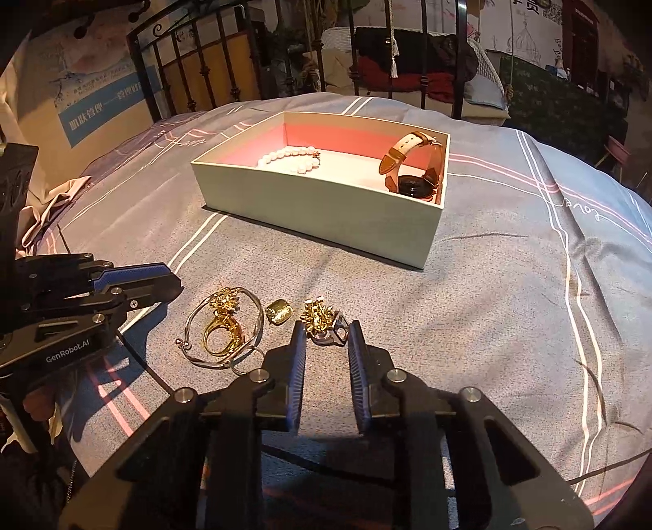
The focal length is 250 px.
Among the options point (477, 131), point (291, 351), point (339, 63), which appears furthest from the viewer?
point (339, 63)

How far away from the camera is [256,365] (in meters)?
0.115

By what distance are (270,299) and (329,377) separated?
58 millimetres

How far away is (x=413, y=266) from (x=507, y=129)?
1.291 ft

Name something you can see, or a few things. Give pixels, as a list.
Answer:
- silver bangle (220, 326)
- silver ring (338, 334)
- tan-strapped watch (408, 163)

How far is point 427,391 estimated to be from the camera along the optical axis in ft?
0.236

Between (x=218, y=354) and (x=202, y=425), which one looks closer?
(x=202, y=425)

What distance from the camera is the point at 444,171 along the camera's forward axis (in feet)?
0.481

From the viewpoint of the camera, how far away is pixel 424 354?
110mm

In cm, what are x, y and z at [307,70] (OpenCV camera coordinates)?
(-8.6, -99.2, 100.6)

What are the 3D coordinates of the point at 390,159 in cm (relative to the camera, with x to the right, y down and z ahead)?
(5.2, -8.1, 18.0)

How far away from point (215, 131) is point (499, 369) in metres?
0.505

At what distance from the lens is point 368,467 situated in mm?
75

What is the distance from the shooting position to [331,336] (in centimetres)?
12.5

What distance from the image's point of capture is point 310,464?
0.256 feet

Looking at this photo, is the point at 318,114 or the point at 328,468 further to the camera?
the point at 318,114

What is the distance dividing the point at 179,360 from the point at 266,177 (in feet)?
0.411

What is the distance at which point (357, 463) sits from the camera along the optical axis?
77 millimetres
